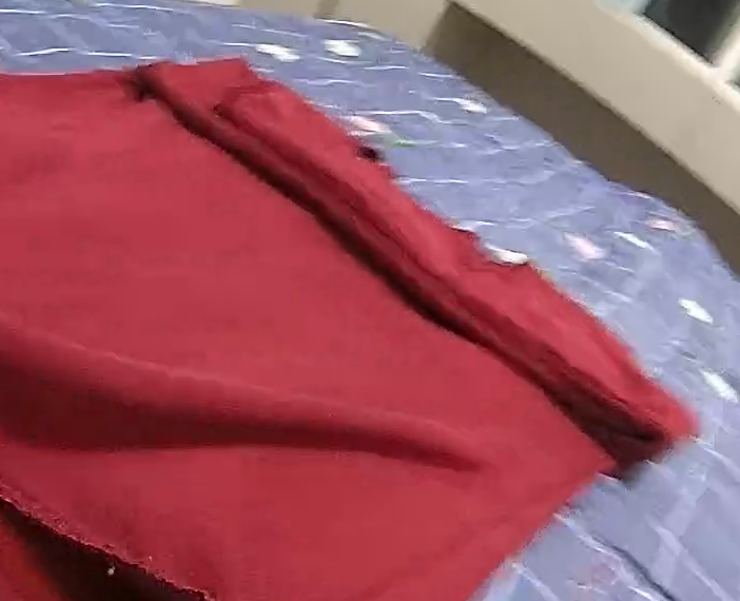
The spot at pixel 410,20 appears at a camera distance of 1.973 m.
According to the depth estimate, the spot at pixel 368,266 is 0.464 m from the camera.
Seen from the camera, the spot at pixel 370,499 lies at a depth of 0.254 m.
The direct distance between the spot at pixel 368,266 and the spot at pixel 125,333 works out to 0.207 m.
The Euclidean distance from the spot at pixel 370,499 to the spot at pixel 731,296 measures 1.085 m.
